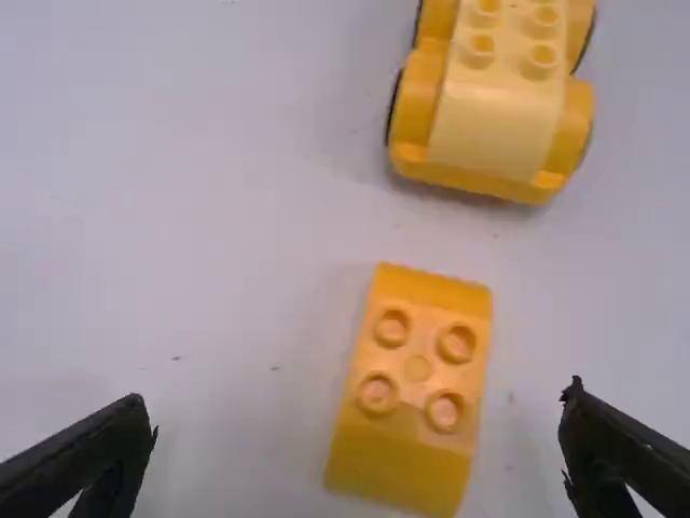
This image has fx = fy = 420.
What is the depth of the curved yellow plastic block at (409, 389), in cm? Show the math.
Actual size ≈ 3.1 cm
Opposite edges: (349, 375), (480, 407)
Apparent size = √((480 − 349)² + (407 − 375)²) = 135 px
Depth = focal length × actual size / apparent size = 420 × 3.1 / 135 = 9.6 cm
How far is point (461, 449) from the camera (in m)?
0.09
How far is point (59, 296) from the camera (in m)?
0.13
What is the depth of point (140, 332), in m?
0.12
